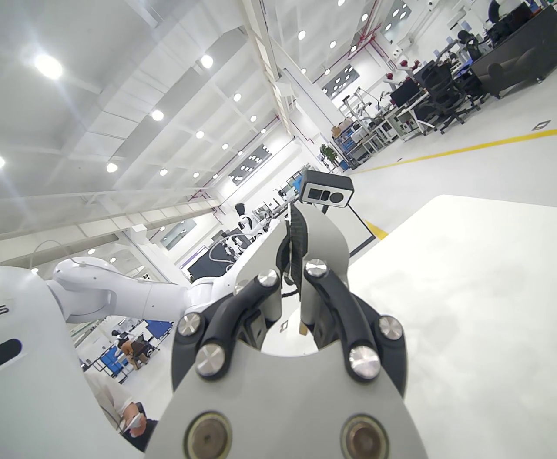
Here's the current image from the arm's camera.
Given the spot at x=357, y=232 and the spot at x=143, y=145, the farther one from the lens is the spot at x=143, y=145.
Between the spot at x=286, y=153 and the spot at x=140, y=181, the greater distance from the camera belongs to the spot at x=286, y=153.
Measured from the camera, the farther of the spot at x=162, y=345 and the spot at x=483, y=322 is the spot at x=162, y=345.
Taking depth into account, the spot at x=162, y=345 and the spot at x=483, y=322 are 6.6 m apart.
The actual distance between the spot at x=411, y=239 and the spot at x=286, y=153 is close to 6.9 m.
The Euclidean distance from the spot at x=357, y=232 to the spot at x=143, y=145 measures 4.4 m.
The photo places the spot at x=411, y=239 at a depth of 0.5 m.
